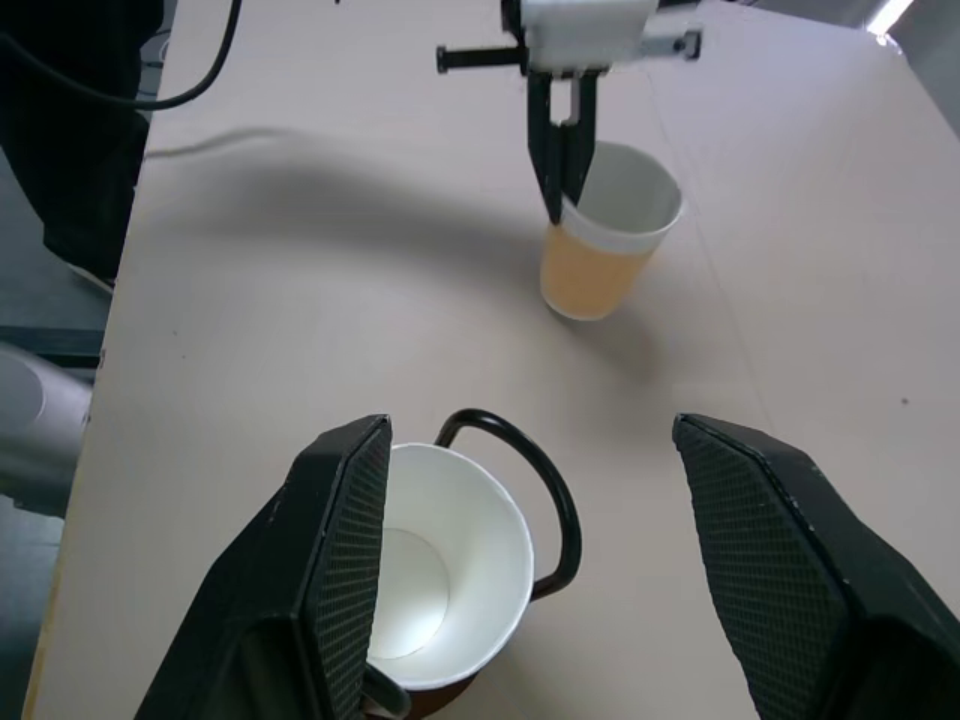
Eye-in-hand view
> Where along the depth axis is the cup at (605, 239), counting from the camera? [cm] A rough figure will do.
31
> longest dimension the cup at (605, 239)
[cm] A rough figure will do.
10
